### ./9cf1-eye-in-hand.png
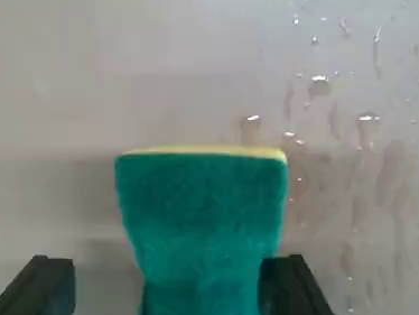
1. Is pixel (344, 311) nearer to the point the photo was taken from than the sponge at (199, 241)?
no
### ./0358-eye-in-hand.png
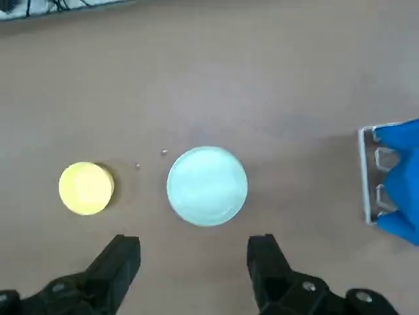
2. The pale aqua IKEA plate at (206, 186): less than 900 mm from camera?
yes
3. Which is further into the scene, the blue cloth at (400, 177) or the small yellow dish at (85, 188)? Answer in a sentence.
Comparing how far the blue cloth at (400, 177) and the small yellow dish at (85, 188) are from the camera, the farther is the small yellow dish.
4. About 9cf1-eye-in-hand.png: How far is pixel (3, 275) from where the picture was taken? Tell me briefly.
In camera coordinates, pixel (3, 275) has a depth of 218 mm.
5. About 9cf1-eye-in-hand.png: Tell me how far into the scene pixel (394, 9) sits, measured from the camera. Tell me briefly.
In camera coordinates, pixel (394, 9) has a depth of 174 mm.
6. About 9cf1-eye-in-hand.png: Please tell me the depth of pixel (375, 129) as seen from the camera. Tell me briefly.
The depth of pixel (375, 129) is 184 mm.
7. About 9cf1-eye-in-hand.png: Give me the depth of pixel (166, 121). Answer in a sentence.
The estimated depth of pixel (166, 121) from the camera is 193 mm.
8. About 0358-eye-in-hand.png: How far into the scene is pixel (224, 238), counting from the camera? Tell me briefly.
From the lens, pixel (224, 238) is about 612 mm away.
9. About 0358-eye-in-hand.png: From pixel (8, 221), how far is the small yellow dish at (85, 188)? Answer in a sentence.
Between pixel (8, 221) and the small yellow dish at (85, 188), the distance is 217 mm.
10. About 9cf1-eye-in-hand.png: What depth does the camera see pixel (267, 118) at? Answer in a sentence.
Relative to the camera, pixel (267, 118) sits at a depth of 188 mm.
